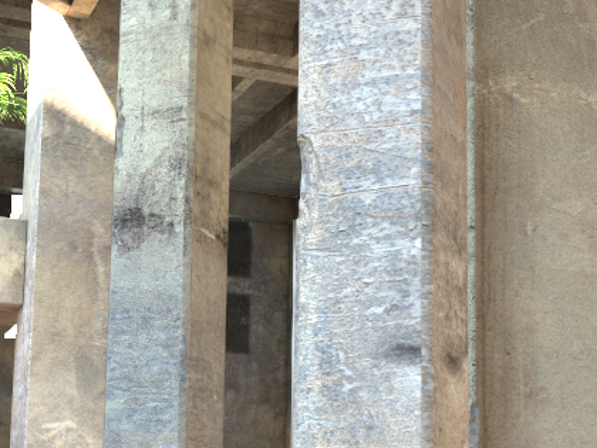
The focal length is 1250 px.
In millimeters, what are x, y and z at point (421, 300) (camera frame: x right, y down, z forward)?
(267, 166, 2697)

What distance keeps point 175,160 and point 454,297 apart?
6.37 ft

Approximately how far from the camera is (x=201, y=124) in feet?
15.3

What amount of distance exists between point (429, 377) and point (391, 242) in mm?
313

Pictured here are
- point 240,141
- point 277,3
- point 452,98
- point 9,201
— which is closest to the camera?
point 452,98

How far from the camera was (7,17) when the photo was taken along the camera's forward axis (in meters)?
18.7

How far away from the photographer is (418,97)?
2.81m

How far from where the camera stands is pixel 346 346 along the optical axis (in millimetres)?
2741

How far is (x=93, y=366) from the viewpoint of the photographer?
10115mm

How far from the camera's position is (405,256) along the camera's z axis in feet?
8.97

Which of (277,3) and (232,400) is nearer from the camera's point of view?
(277,3)

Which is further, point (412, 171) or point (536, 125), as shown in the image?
point (536, 125)

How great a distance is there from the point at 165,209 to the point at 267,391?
2419cm

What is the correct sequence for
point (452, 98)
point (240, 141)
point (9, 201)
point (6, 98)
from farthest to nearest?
1. point (9, 201)
2. point (240, 141)
3. point (6, 98)
4. point (452, 98)

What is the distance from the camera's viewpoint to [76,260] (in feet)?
33.7

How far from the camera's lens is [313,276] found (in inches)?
111

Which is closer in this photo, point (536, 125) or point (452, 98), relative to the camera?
point (452, 98)

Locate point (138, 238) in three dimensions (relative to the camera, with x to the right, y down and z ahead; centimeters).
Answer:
(-57, 6, 457)

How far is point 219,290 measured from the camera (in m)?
4.68

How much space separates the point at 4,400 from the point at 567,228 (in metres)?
23.8

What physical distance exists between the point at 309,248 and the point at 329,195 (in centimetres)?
13

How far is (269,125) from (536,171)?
2001 cm

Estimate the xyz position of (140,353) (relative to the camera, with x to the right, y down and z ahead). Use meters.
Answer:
(-0.56, 0.46, 4.46)
